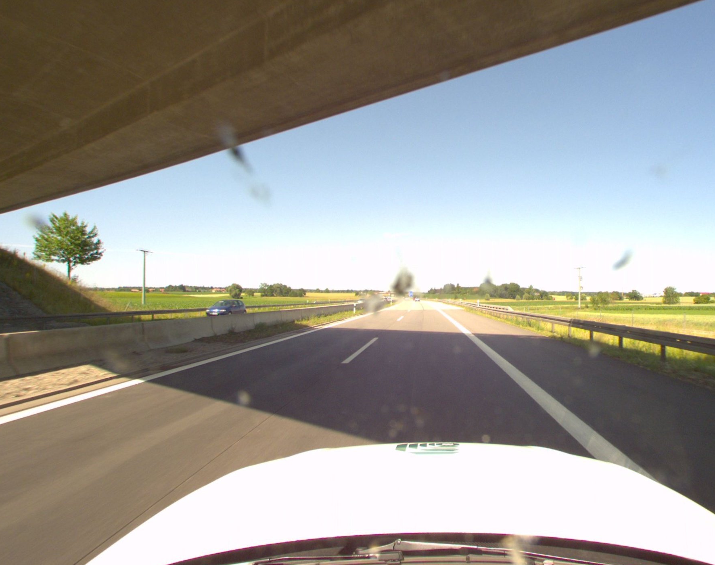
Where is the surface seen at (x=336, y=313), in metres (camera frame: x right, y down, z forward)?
(-1.43, 2.70, 34.80)

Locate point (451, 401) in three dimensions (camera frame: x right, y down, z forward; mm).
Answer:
(1410, 1725, 5536)

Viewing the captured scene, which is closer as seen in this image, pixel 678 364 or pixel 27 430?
pixel 27 430

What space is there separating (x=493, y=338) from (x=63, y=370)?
11840mm

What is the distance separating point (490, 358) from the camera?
9.25m

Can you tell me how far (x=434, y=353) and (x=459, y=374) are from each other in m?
3.10

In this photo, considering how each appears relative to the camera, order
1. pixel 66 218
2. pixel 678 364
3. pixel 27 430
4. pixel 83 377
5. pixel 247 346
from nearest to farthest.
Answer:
pixel 27 430
pixel 678 364
pixel 83 377
pixel 247 346
pixel 66 218

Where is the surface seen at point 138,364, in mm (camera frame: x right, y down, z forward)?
(-5104, 1975, 10424)

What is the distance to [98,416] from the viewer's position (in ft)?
19.4

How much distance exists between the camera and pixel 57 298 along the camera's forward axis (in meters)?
33.7

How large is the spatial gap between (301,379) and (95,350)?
5703mm

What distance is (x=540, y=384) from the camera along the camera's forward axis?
624cm

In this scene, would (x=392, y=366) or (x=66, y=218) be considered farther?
(x=66, y=218)

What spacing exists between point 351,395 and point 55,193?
17.1 metres

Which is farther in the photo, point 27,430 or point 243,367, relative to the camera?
point 243,367

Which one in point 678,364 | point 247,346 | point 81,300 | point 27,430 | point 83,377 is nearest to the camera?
point 27,430

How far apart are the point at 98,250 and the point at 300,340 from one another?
32.7 m

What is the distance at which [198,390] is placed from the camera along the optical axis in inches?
286

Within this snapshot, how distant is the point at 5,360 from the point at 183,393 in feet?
13.2

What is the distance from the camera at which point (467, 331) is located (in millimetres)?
17022

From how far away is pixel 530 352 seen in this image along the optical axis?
9.89 metres

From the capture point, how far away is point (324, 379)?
301 inches

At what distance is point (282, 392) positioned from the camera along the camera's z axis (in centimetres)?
678
